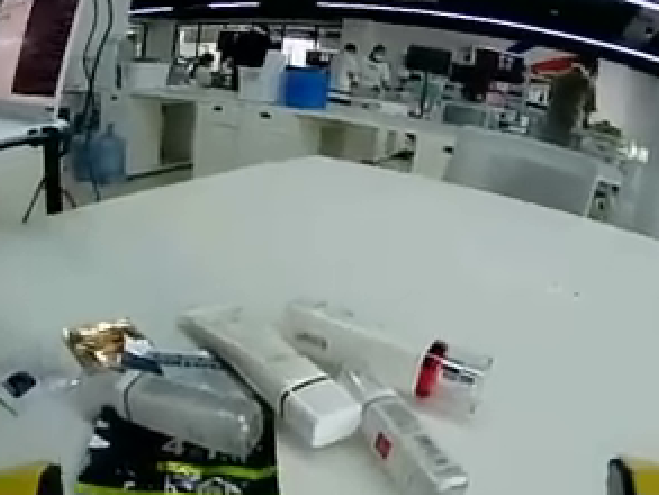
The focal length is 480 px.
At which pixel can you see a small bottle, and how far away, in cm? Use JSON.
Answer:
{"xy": [410, 455], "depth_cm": 24.6}

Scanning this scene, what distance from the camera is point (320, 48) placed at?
5165 millimetres

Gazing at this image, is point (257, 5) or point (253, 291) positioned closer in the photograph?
point (253, 291)

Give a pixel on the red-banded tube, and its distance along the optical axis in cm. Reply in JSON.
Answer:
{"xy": [385, 352], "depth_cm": 34.5}

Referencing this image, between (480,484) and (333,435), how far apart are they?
0.098 m

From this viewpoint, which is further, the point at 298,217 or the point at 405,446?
the point at 298,217

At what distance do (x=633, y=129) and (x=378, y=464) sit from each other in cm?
504.2

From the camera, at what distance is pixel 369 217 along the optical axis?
79.3 cm

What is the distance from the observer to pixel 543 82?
415.8cm

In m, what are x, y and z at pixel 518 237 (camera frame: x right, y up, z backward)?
(0.331, 0.019, -0.787)

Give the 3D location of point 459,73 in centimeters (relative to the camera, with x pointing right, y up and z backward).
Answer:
(132.2, 178.4, -448.3)

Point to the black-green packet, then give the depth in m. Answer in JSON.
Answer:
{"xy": [178, 475], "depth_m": 0.237}

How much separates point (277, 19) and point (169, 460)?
19.007ft

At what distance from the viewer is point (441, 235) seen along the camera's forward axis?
74.4 cm

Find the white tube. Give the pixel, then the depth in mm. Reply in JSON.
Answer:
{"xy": [273, 374], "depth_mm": 306}

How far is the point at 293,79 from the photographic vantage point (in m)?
2.914

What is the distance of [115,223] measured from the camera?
0.624 m

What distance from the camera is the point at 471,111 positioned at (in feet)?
11.652

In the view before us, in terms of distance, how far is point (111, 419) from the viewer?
0.270 meters

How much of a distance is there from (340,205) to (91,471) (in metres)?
0.671

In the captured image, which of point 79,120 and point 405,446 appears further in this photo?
point 79,120
